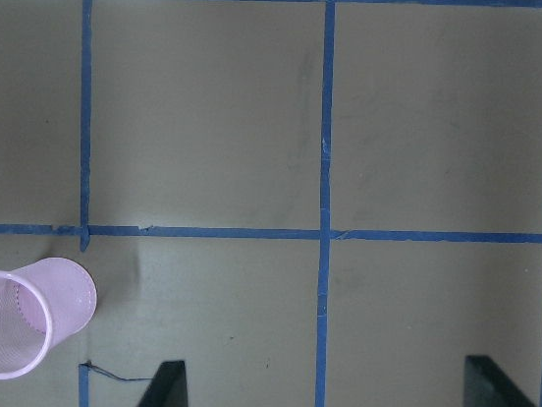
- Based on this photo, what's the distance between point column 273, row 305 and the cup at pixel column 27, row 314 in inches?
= 9.9
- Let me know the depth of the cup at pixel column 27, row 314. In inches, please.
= 18.6
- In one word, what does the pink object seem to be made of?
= Plastic
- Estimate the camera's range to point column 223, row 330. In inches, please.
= 18.7
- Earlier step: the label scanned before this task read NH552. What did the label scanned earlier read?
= It read NH552.
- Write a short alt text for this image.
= A pink container tipped over on a taped surface, seen from a gripper camera.
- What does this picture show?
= A pink cup-like container lies on its side on a grey-brown surface marked with a grid of blue tape, with dark gripper tips at the bottom edge.
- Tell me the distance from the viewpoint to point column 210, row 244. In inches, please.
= 18.6
